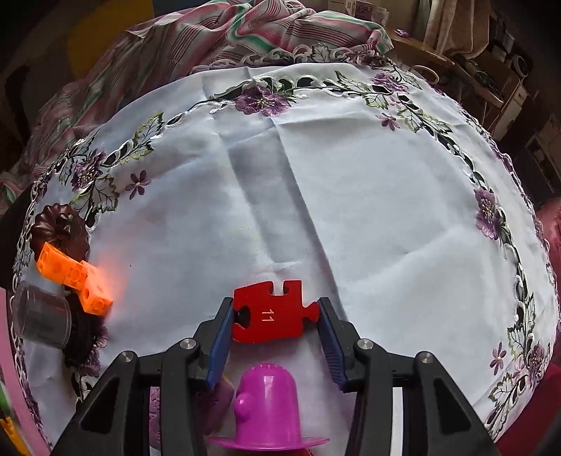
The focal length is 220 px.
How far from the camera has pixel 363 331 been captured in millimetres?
114

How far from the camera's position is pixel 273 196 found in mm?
151

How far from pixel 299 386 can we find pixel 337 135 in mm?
198

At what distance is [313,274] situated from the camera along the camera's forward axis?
13.0 centimetres

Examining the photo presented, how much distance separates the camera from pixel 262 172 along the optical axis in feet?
0.520

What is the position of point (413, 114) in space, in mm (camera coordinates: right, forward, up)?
(178, 197, 168)

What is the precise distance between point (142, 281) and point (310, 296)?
11.6 cm

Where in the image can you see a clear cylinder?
(40, 316)

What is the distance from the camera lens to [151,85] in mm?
281

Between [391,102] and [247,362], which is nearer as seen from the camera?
[247,362]

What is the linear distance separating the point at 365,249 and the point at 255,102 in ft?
0.608

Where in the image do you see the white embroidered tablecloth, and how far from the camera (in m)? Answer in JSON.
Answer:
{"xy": [350, 193], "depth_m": 0.151}

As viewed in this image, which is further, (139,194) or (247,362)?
(139,194)

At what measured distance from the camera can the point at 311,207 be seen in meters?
0.147

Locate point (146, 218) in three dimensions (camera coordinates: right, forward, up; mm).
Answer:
(-105, 151, 22)

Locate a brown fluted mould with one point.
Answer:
(58,228)

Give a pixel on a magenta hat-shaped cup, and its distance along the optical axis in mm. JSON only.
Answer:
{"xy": [268, 396], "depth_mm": 80}

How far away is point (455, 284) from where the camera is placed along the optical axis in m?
0.121

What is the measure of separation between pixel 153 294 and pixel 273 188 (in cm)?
11.4

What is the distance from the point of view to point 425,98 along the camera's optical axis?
0.718ft

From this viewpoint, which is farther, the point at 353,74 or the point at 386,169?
the point at 353,74
